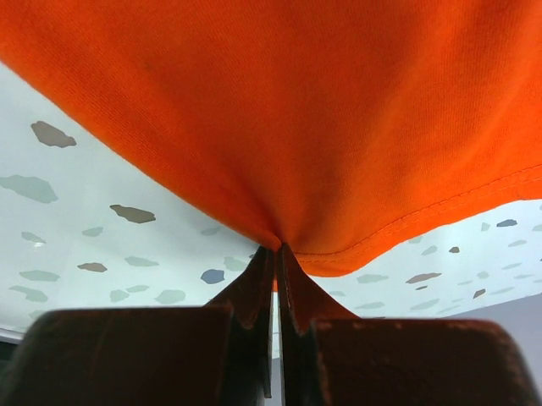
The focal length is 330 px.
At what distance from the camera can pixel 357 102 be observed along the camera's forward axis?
0.305 ft

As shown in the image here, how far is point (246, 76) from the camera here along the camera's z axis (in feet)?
0.276

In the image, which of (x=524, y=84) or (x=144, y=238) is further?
(x=144, y=238)

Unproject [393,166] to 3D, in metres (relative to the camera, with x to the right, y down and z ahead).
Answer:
(0.040, -0.014, 0.114)

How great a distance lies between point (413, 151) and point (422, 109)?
0.016 metres

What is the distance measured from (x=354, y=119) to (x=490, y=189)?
2.86 inches

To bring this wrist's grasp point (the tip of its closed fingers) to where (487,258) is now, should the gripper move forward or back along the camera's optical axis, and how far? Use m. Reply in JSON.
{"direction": "forward", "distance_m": 0.042}

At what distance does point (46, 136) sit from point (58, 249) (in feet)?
0.196

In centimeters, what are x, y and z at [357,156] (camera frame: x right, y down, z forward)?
(2.6, -1.7, 10.8)

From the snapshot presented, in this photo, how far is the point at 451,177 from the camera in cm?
12.3

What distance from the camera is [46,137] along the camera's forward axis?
0.088 meters

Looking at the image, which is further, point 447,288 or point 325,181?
point 447,288

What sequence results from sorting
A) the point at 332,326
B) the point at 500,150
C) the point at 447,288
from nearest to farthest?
the point at 332,326 < the point at 500,150 < the point at 447,288

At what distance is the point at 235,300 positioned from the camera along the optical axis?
82 millimetres

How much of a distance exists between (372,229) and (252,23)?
0.327 feet

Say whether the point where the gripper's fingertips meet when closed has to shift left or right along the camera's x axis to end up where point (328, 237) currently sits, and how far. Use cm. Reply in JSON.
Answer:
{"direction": "right", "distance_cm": 2.3}

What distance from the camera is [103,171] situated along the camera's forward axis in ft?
0.328

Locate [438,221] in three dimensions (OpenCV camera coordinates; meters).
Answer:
(0.068, 0.006, 0.141)

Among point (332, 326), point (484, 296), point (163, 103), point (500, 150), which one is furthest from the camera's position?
point (484, 296)

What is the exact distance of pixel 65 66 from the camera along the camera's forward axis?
74mm

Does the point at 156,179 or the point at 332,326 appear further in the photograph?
the point at 156,179

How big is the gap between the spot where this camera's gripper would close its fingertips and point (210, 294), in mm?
57

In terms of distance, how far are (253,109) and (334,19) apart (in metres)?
0.030

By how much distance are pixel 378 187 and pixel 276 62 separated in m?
0.062

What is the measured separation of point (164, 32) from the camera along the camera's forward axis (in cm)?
7.4

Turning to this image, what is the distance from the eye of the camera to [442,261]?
0.613ft

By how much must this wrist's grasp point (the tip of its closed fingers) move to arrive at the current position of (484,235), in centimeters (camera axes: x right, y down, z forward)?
(10.6, -0.4, 1.8)
